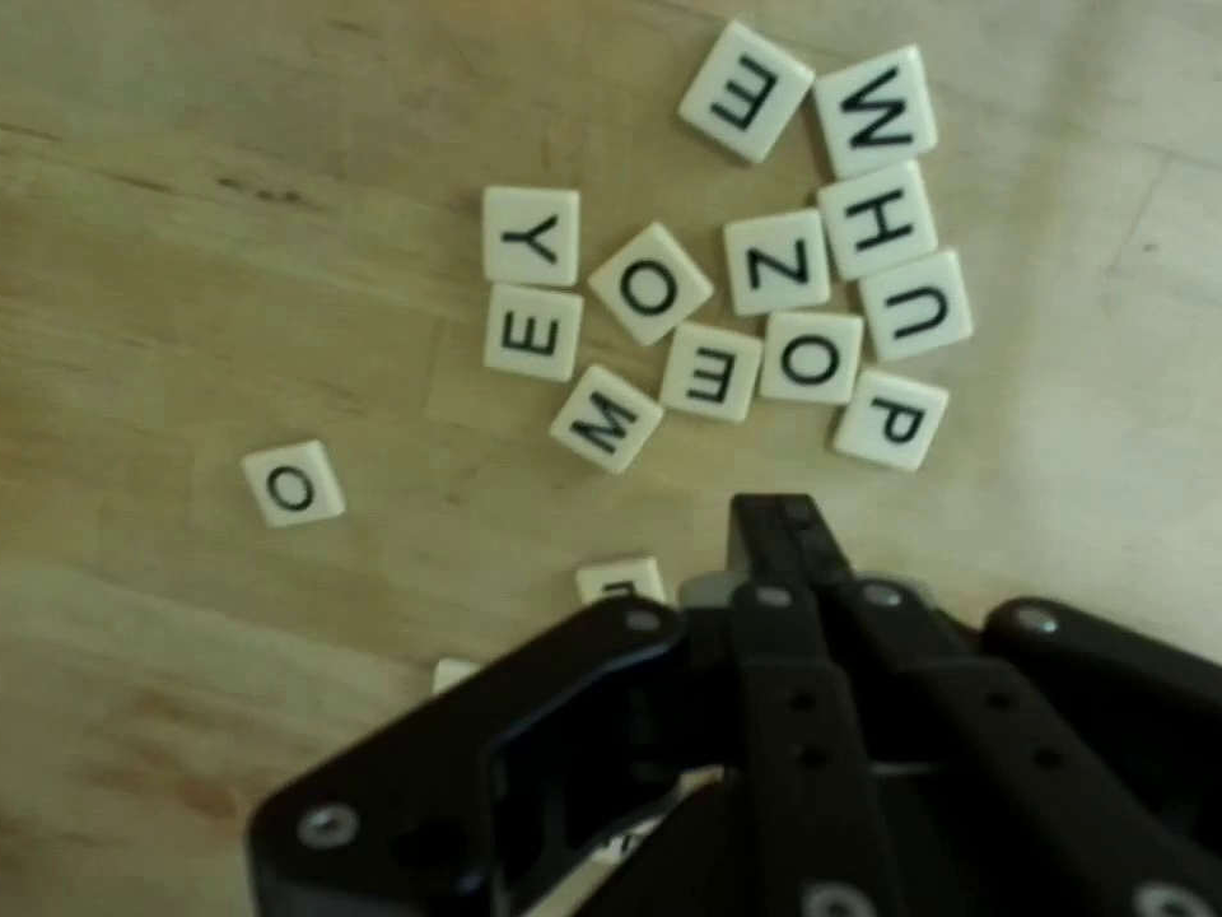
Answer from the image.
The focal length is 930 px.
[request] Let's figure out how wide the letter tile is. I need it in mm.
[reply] 19
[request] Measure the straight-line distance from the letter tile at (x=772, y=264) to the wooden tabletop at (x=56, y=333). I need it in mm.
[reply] 158
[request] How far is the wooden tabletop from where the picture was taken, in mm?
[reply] 209
